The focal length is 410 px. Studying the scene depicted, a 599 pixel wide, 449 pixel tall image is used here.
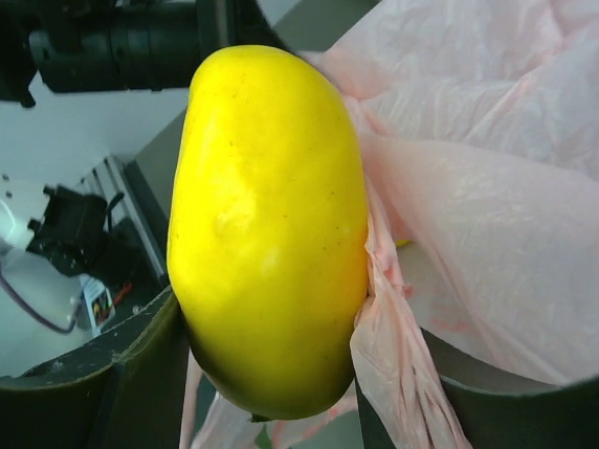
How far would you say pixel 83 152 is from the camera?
75.6 cm

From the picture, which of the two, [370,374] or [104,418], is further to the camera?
[370,374]

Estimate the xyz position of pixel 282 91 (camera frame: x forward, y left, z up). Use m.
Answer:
(0.108, 0.005, 0.035)

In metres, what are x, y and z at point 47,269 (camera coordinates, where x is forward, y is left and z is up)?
(0.677, 0.428, -0.077)

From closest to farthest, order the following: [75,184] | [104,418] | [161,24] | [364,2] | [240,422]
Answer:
[104,418]
[240,422]
[161,24]
[364,2]
[75,184]

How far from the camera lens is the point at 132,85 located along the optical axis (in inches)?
10.97

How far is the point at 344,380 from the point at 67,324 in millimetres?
576

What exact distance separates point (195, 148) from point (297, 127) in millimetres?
28

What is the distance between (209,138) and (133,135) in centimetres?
75.5

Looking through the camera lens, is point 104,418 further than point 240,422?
No

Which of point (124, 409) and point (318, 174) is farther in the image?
point (318, 174)

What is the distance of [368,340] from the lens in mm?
98

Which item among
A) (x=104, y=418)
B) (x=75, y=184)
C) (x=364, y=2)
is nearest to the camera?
(x=104, y=418)

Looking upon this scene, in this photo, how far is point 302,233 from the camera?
0.330ft

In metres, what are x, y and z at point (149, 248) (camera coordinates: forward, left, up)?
(0.562, 0.209, -0.034)

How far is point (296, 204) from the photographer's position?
0.331ft

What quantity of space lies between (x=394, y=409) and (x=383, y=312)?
2.2 centimetres

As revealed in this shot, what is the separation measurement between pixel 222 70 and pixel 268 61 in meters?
0.013

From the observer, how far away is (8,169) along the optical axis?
708mm

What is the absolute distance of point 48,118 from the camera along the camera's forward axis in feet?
2.294

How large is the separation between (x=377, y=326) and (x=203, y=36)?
0.225 m

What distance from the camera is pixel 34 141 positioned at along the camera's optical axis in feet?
2.316

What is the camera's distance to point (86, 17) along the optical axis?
0.820 feet
